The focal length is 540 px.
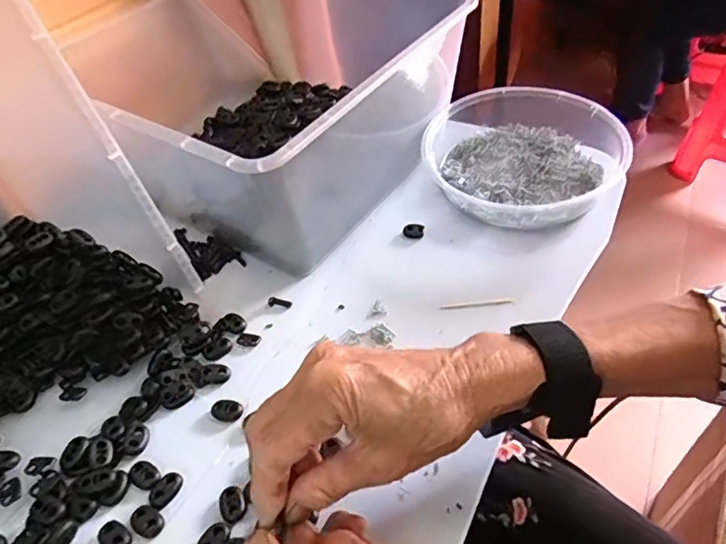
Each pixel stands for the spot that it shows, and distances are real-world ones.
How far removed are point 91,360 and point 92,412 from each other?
1.53 inches

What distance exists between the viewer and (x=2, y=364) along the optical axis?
0.426 m

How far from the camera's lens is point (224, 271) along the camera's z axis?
48.8 centimetres

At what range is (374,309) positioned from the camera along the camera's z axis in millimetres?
436

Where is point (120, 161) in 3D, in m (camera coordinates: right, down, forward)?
(-0.156, -0.072, 0.367)

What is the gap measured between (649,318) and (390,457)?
147 mm

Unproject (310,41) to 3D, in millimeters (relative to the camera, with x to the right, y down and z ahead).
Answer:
(-63, -284, 678)

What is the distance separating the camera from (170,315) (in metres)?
0.440

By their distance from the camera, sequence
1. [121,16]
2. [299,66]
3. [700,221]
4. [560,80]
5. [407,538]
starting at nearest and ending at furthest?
[407,538] < [121,16] < [299,66] < [700,221] < [560,80]

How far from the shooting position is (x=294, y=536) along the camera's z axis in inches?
10.82

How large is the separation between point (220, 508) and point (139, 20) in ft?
1.642

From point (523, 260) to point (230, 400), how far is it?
0.257 m

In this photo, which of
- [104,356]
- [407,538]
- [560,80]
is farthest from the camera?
[560,80]

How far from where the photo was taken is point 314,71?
71.1 centimetres

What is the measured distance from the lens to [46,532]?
0.336m

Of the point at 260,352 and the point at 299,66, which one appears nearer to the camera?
the point at 260,352

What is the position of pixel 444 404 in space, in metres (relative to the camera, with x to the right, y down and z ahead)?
(0.038, 0.061, 0.248)

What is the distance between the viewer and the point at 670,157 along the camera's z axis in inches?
74.65

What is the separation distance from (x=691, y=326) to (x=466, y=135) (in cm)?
36.5

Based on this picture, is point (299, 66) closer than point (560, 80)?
Yes

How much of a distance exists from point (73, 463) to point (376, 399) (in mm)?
233

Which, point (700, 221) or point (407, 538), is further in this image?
point (700, 221)

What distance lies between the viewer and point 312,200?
0.484 metres
